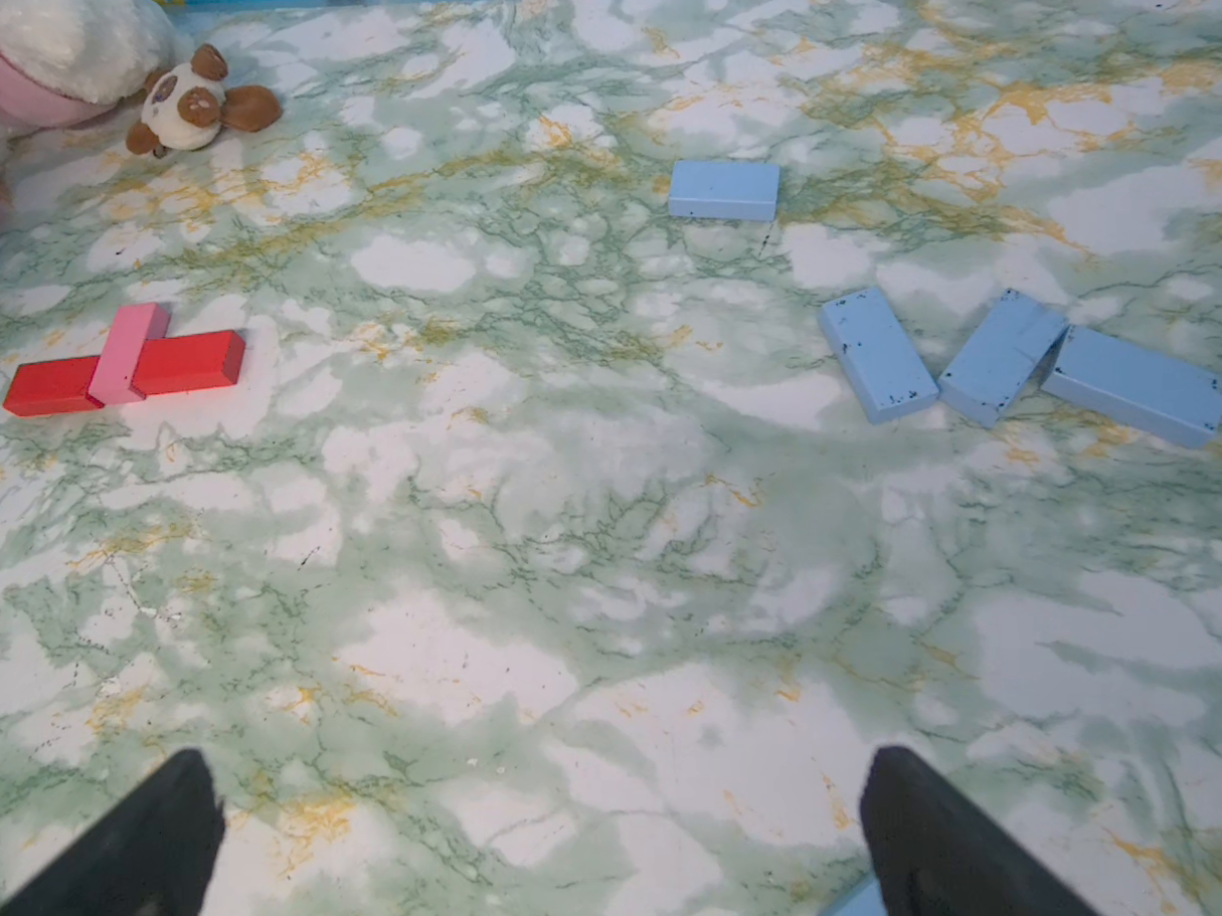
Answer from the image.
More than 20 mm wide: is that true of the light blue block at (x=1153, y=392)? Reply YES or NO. YES
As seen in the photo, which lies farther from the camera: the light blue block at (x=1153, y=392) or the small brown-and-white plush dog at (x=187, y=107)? the small brown-and-white plush dog
